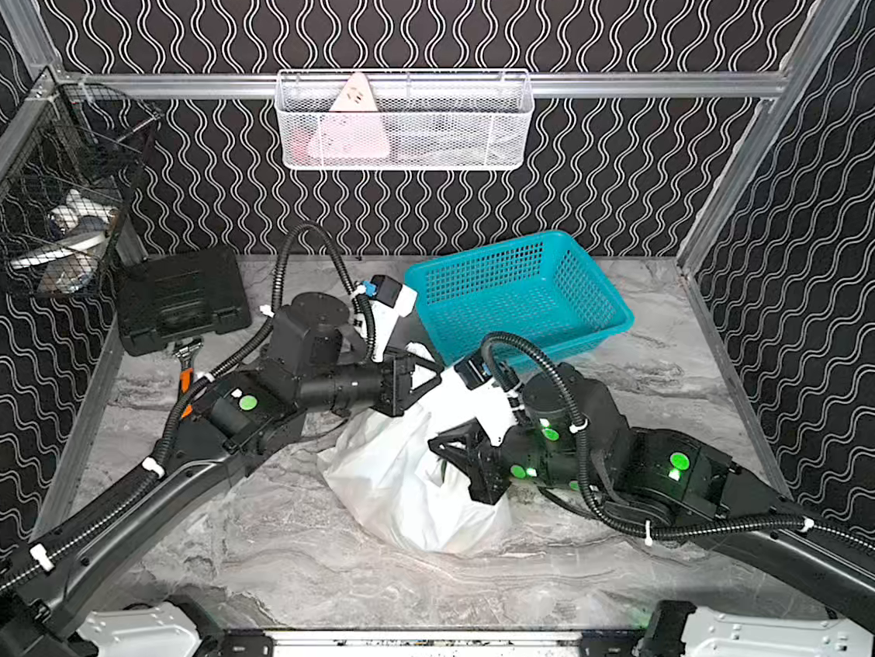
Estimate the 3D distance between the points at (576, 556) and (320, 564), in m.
0.377
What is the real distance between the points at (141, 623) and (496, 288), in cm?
83.5
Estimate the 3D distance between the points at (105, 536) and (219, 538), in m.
0.465
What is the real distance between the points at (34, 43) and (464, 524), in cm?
93.4
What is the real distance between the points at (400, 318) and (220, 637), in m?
0.433
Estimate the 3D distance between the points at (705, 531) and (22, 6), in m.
1.065
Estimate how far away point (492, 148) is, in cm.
91.3
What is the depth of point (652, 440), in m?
0.504
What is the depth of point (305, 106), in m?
0.961
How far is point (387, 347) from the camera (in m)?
0.615
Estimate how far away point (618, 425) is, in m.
0.506
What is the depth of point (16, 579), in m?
0.407
